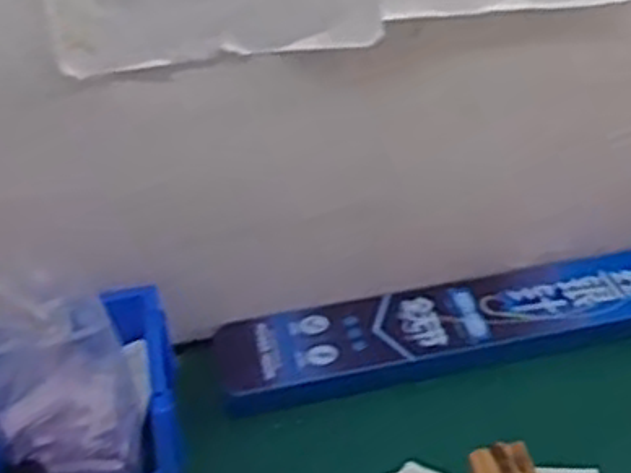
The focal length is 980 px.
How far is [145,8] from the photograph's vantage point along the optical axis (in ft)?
2.132

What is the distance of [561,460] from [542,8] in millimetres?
323

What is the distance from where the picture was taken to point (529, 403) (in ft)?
2.318

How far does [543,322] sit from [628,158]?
15.9cm

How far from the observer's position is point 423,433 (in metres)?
0.697

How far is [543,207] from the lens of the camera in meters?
0.810

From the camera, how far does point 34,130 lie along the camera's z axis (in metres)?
0.701

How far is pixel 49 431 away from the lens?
69.1 cm

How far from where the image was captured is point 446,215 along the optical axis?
80.6 centimetres

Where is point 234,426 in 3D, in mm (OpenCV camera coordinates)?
(-54, 136, 712)

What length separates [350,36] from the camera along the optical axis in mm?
671

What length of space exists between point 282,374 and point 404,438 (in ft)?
0.353

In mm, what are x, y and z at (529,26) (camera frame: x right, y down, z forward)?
(165, -161, 739)

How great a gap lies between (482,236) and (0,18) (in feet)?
1.289

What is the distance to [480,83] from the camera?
0.766m

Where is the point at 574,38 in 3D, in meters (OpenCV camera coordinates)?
(0.201, -0.153, 0.740)
